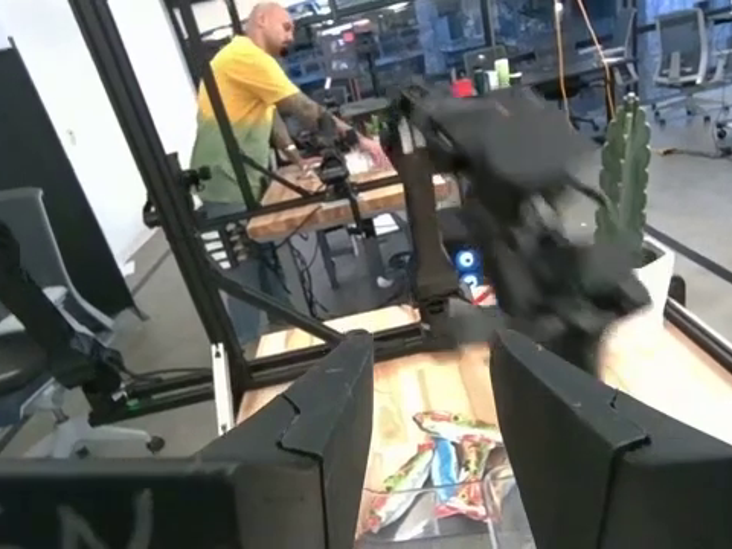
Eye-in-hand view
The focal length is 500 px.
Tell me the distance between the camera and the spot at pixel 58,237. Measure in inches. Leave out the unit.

119.5

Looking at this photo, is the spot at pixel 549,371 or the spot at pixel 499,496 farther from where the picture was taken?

spot at pixel 499,496

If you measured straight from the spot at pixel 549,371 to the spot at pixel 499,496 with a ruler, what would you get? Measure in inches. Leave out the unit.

21.6

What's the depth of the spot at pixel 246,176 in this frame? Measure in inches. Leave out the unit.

79.4

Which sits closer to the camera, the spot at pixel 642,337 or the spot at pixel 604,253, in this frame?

spot at pixel 604,253

